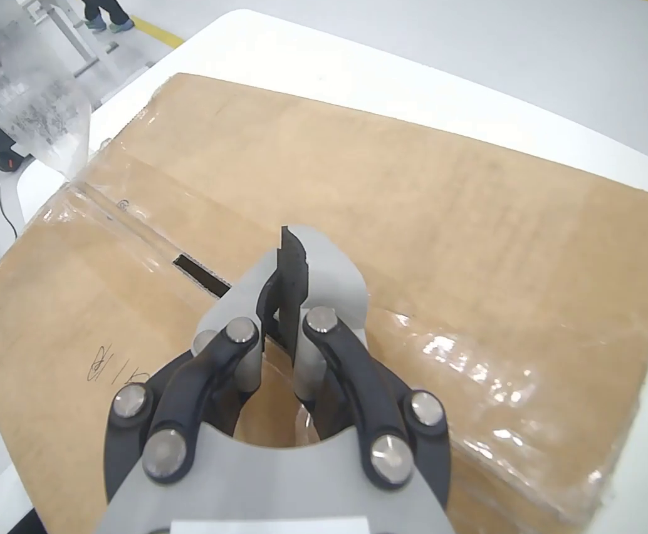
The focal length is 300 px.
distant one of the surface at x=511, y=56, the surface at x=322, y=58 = The surface at x=511, y=56.
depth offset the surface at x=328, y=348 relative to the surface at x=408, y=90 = -0.292 m.
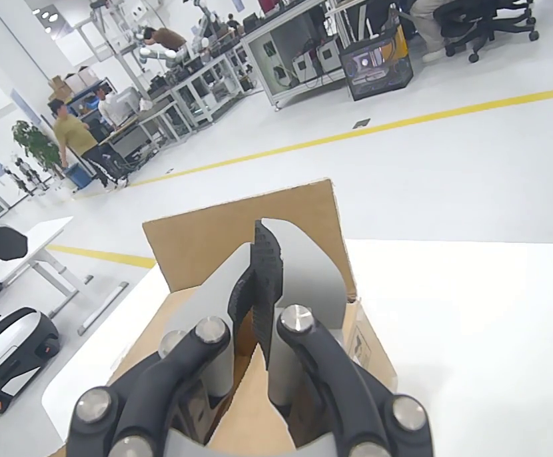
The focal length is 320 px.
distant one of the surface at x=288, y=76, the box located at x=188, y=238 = The surface at x=288, y=76.
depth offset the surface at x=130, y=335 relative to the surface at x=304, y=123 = -2.468 m.
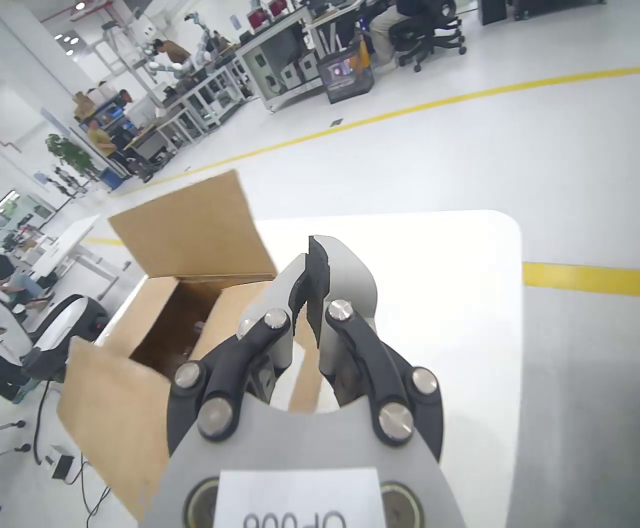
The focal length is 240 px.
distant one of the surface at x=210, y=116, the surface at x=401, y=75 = The surface at x=210, y=116.
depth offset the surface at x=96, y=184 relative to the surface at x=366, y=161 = 3.047 m.
